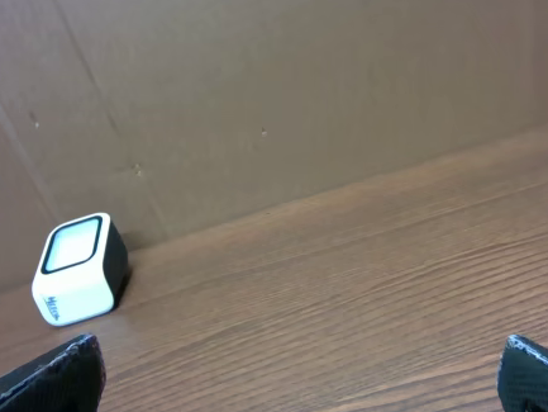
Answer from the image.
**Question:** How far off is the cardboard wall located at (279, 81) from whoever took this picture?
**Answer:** 57.3 cm.

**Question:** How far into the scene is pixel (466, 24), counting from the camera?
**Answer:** 54.9 cm.

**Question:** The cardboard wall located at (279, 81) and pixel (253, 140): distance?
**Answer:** 9.1 cm.

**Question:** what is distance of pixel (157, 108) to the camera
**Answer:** 58.4 cm.

